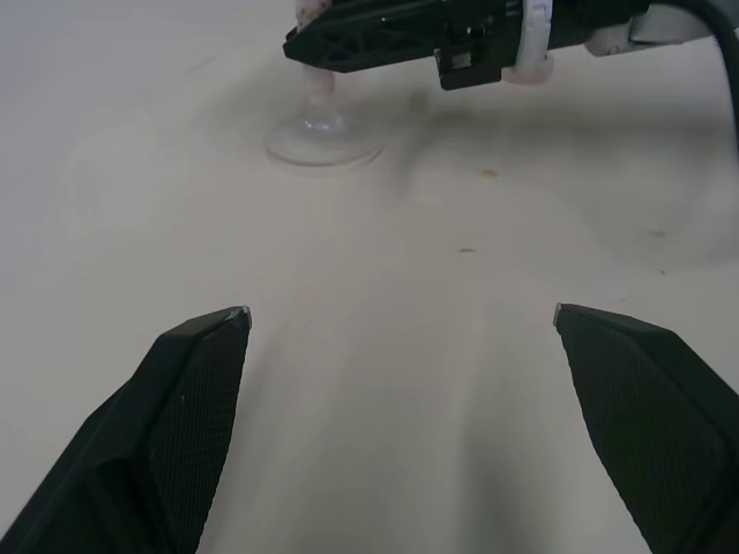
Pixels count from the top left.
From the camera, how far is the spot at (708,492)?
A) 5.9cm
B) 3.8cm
A)
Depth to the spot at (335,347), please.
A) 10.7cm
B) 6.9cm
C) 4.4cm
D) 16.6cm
D)
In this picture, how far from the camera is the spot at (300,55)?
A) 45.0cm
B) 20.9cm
B)
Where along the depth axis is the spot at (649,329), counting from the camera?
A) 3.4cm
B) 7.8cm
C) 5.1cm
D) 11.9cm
B)
